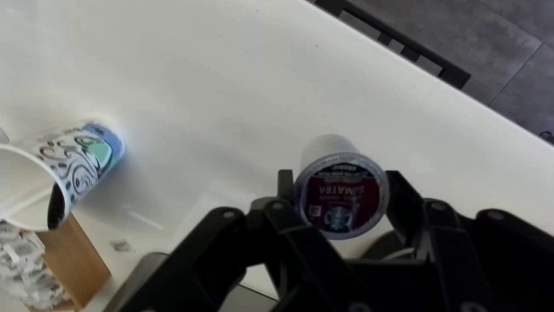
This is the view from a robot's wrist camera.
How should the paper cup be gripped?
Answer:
Gently, so it doesn't get crushed.
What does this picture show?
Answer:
A black robotic gripper holds a coffee pod with a dark red printed top over a white surface, with a patterned paper cup and a brown box of small packets off to the left.
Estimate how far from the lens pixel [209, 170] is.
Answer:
~0.382 m
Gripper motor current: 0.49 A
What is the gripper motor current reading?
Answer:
0.49 A
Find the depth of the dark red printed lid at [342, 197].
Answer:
~0.155 m
